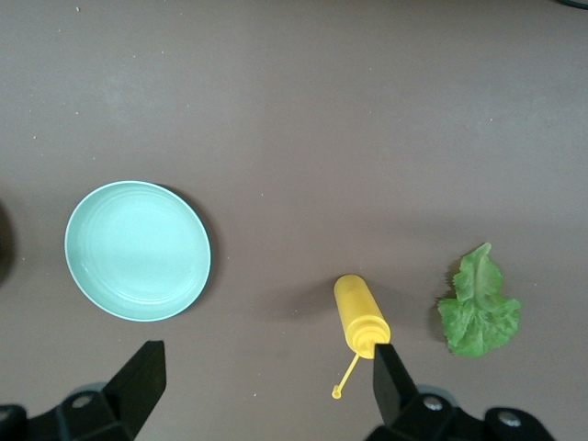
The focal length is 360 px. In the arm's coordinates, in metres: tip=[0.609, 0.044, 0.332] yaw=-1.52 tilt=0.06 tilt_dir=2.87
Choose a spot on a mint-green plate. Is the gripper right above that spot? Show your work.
Mint-green plate: pixel (138, 247)
Where the gripper would land: (290, 223)
Gap right in the image: about -0.214 m
Gap up in the image: about -0.033 m
Image right, in the arm's axes = (cos(yaw), sin(yaw)) = (cos(-1.52), sin(-1.52)) = (0.051, -0.999)
Image up, in the arm's axes = (-sin(yaw), cos(yaw)) = (0.999, 0.051)
Move = gap right * image right + gap up * image up = -0.214 * (0.051, -0.999) + (-0.033) * (0.999, 0.051) = (-0.044, 0.212) m
New position = tip + move = (0.609, 0.044) + (-0.044, 0.212) = (0.565, 0.256) m
Distance to move = sqrt((-0.044)^2 + 0.212^2) = 0.217 m
Lined up (within 0.02 m)? 0.217 >= 0.02, so no
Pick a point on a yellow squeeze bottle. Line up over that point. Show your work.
Yellow squeeze bottle: pixel (366, 328)
Where the gripper would land: (290, 223)
Gap right in the image: about 0.081 m
Gap up in the image: about -0.087 m
Image right, in the arm's axes = (cos(yaw), sin(yaw)) = (cos(-1.52), sin(-1.52)) = (0.051, -0.999)
Image up, in the arm's axes = (-sin(yaw), cos(yaw)) = (0.999, 0.051)
Move = gap right * image right + gap up * image up = 0.081 * (0.051, -0.999) + (-0.087) * (0.999, 0.051) = (-0.083, -0.085) m
New position = tip + move = (0.609, 0.044) + (-0.083, -0.085) = (0.526, -0.041) m
Distance to move = sqrt((-0.083)^2 + (-0.085)^2) = 0.119 m
Lined up before moving (within 0.02 m)? 0.119 >= 0.02, so no
